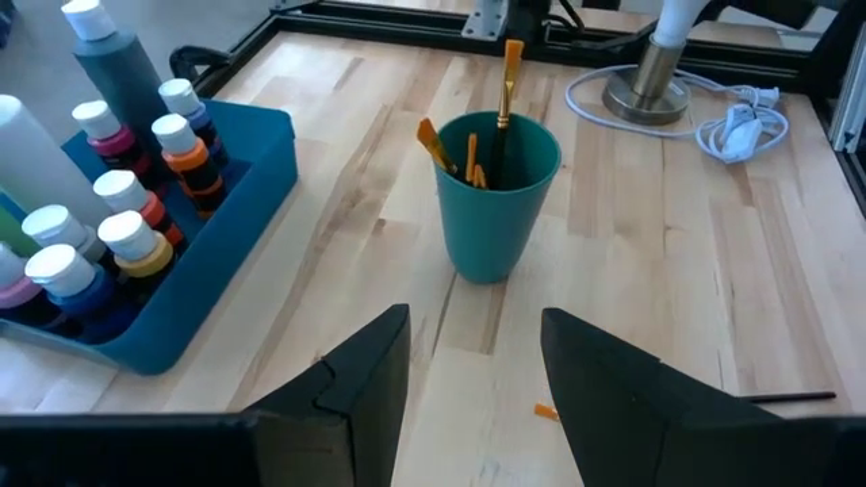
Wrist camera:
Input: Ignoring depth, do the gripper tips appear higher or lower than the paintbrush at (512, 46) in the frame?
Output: lower
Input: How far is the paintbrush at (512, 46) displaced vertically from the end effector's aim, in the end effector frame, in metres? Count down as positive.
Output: -0.082
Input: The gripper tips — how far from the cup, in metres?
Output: 0.186
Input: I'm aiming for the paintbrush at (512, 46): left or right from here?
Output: right
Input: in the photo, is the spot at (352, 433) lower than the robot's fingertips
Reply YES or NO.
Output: YES
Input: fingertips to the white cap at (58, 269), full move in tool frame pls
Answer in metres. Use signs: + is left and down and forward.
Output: +0.238, +0.046, +0.143
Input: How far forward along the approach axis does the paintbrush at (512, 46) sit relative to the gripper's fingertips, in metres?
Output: 0.220
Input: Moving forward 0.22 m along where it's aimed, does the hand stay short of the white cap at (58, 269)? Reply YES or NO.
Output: NO
